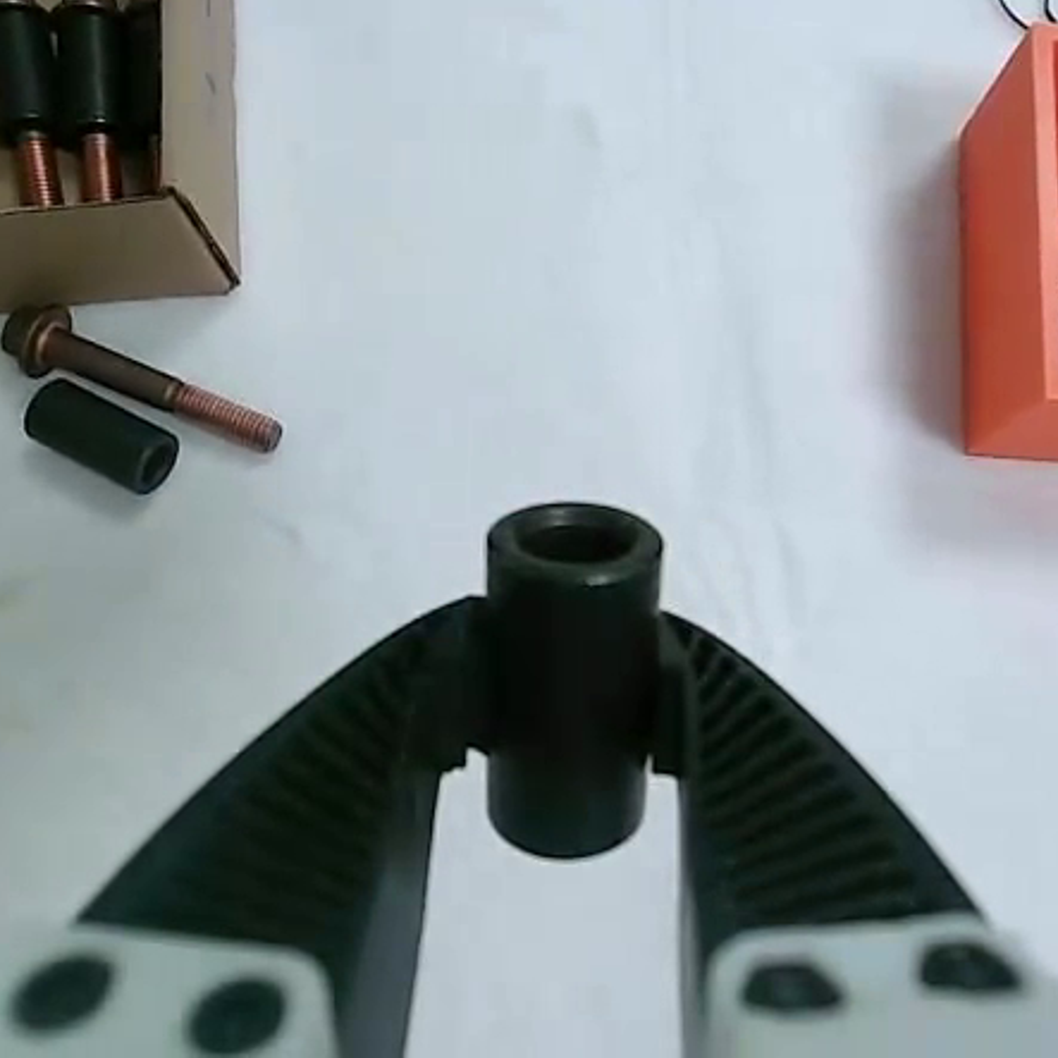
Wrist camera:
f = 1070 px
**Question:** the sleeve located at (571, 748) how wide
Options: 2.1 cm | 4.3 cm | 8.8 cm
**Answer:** 2.1 cm

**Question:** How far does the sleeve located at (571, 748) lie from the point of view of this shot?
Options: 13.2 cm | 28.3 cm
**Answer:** 13.2 cm

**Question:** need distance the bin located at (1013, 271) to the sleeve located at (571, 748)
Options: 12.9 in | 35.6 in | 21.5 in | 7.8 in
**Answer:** 7.8 in

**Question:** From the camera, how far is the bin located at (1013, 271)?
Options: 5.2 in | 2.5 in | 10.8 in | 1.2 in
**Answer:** 10.8 in

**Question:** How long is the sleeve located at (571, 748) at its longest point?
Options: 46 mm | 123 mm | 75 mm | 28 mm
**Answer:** 46 mm

